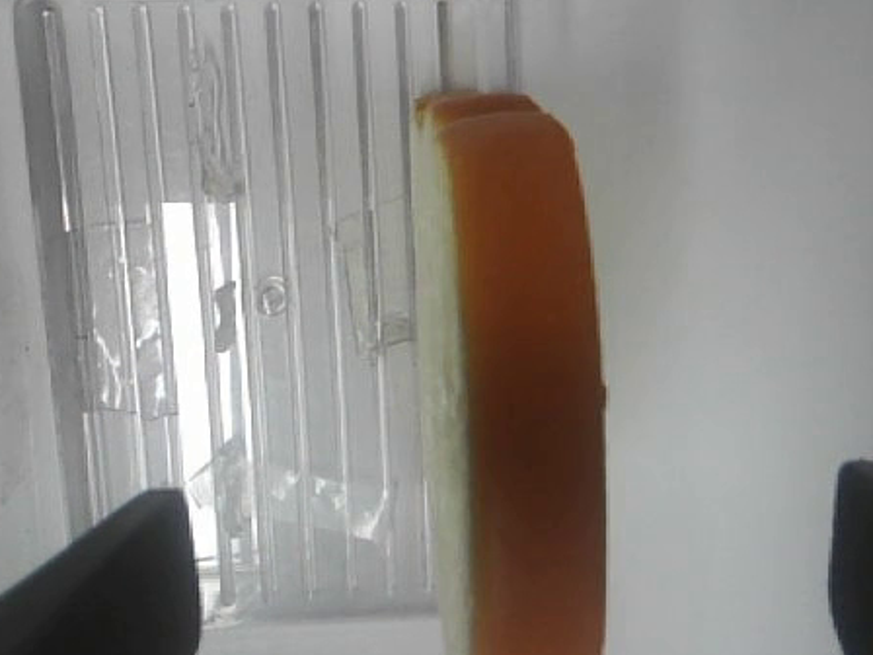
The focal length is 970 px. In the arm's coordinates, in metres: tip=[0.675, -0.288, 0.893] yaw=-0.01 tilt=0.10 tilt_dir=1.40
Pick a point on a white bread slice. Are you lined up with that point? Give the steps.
White bread slice: pixel (511, 394)
Spot straight below the gripper: (499, 507)
Offset right in the image ≈ 0.001 m
Offset up in the image ≈ 0.015 m
Image right, in the arm's axes = (cos(yaw), sin(yaw)) = (cos(-0.01), sin(-0.01)) = (1.000, -0.010)
Image up, in the arm's axes = (-sin(yaw), cos(yaw)) = (0.010, 1.000)
Move = offset right × image right + offset up × image up = 0.001 × (1.000, -0.010) + 0.015 × (0.010, 1.000) = (0.001, 0.015) m
New position = tip + move = (0.675, -0.288) + (0.001, 0.015) = (0.676, -0.273) m
Length of the move = √(0.001² + 0.015²) = 0.015 m
Lined up (within 0.02 m)? 0.015 < 0.02, so yes
